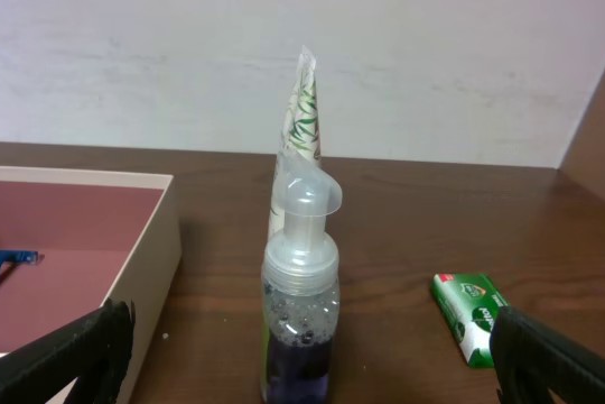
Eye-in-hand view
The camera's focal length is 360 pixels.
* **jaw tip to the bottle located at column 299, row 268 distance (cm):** 8.9
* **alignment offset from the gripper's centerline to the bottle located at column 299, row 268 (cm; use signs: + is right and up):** (-0.6, -3.6)
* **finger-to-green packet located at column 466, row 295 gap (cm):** 26.9
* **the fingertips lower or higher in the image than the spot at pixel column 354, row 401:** higher
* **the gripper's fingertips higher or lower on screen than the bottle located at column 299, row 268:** lower
